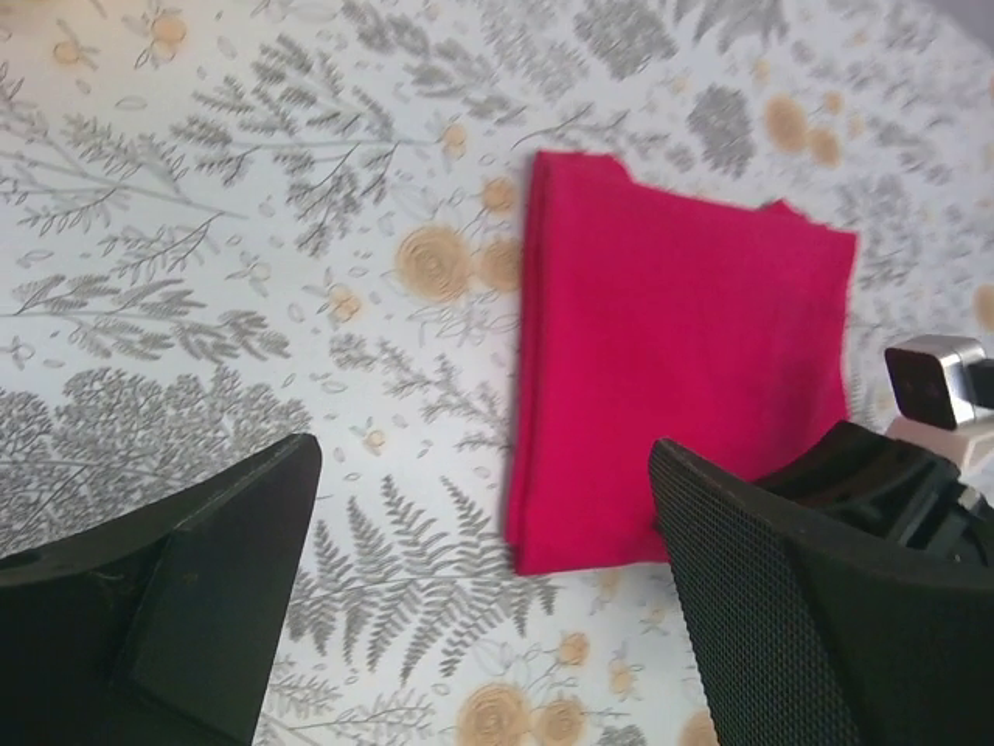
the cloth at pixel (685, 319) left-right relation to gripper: right
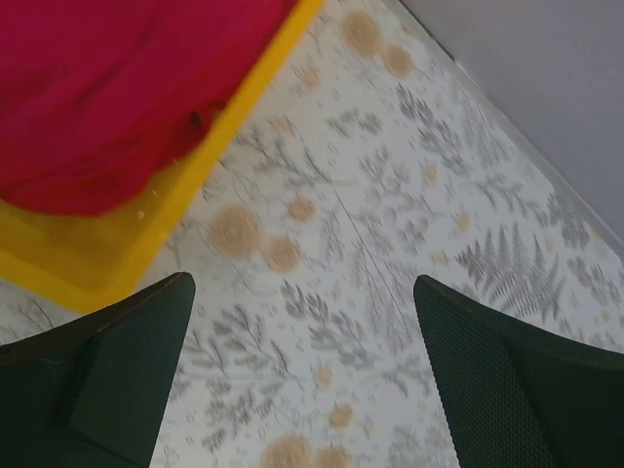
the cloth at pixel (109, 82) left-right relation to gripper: left
